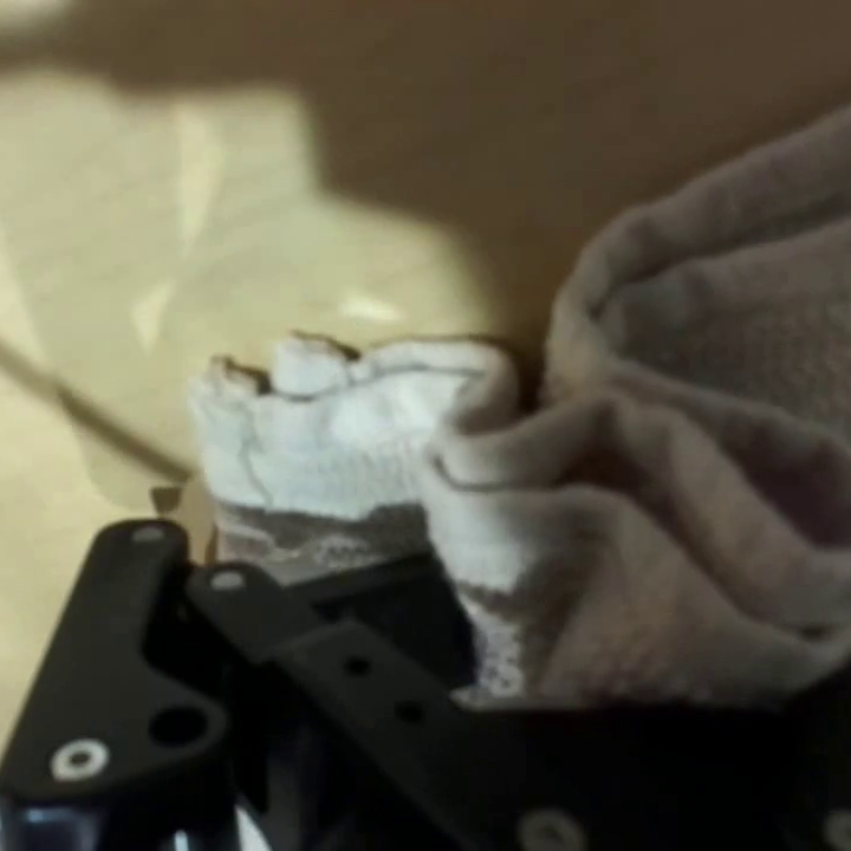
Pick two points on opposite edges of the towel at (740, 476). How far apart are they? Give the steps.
Physical span: about 5.9 cm
Edge pixels: (627, 211), (825, 675)
Apparent span = sqrt((825 - 627)^2 + (675 - 211)^2) = 504 px
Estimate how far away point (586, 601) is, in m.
0.118
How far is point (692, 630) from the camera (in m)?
0.102
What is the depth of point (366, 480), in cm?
13.8
